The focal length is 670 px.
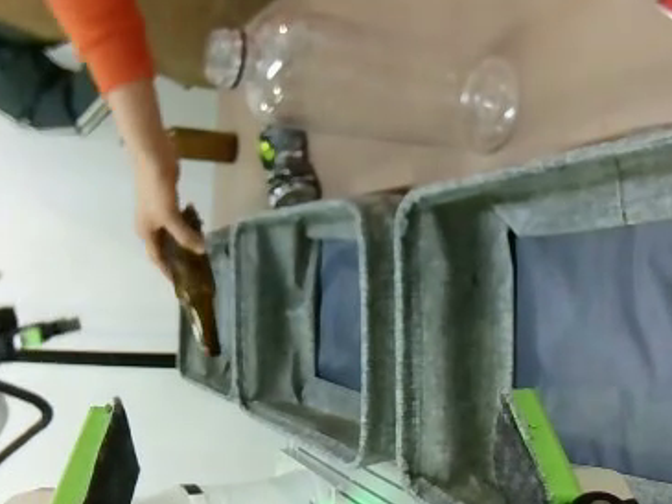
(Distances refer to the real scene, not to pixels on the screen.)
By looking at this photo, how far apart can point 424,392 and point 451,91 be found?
220 mm

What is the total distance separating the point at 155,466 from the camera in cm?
158.3

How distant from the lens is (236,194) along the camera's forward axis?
3.596ft

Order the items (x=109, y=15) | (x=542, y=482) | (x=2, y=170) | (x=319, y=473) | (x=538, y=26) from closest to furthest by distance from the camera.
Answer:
(x=542, y=482)
(x=538, y=26)
(x=109, y=15)
(x=319, y=473)
(x=2, y=170)

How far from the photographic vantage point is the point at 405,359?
1.539 ft

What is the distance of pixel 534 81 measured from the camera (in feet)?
1.567

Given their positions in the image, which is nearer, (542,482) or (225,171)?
(542,482)

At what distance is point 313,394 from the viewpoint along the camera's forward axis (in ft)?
2.440

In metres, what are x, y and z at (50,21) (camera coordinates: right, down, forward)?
(-0.563, -0.457, 1.194)

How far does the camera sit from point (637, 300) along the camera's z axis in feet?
1.242

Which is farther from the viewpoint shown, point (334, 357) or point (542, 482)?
point (334, 357)

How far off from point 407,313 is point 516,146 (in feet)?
0.507

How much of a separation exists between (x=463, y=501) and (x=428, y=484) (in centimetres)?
3.4

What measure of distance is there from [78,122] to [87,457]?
1392 millimetres

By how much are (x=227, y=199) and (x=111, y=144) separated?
503 millimetres

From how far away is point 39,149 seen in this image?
1424mm

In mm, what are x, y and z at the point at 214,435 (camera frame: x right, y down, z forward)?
(-299, 459, 1618)

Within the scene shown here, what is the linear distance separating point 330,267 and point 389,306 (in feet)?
0.762

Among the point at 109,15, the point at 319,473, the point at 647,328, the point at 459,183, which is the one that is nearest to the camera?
the point at 647,328

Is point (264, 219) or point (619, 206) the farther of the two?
point (264, 219)

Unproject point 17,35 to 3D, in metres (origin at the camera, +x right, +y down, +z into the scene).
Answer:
(-0.652, -0.443, 1.225)

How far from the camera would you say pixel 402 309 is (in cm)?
46.9

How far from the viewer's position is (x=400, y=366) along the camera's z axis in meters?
0.469
